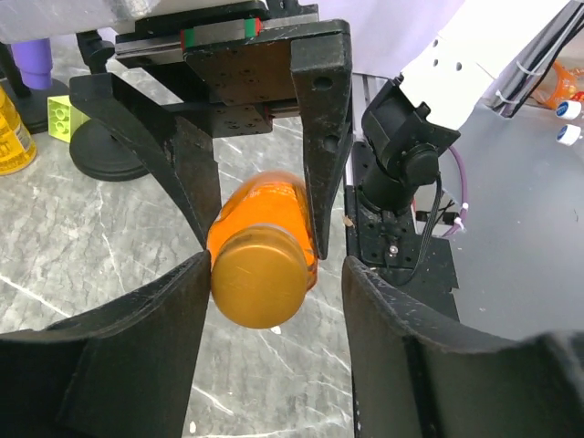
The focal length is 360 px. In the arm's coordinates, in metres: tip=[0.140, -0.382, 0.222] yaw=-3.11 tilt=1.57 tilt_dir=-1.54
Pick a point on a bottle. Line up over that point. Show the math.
Bottle: pixel (260, 244)
Spot straight below the gripper: (276, 263)
Offset right in the picture ≈ -0.008 m
Offset up in the picture ≈ -0.001 m
Picture right, in the arm's axes = (cos(yaw), sin(yaw)) = (cos(-3.11), sin(-3.11)) = (-1.000, -0.032)
Picture up, in the arm's axes = (-sin(yaw), cos(yaw)) = (0.032, -1.000)
Move = offset right × picture right + offset up × picture up = -0.008 × (-1.000, -0.032) + (-0.001) × (0.032, -1.000) = (0.008, 0.001) m
Goal = tip + move = (0.140, -0.382) + (0.008, 0.001) = (0.148, -0.381) m
Length of the move = √(0.008² + 0.001²) = 0.008 m
Lined up to begin with (within 0.02 m)? 0.008 < 0.02, so yes
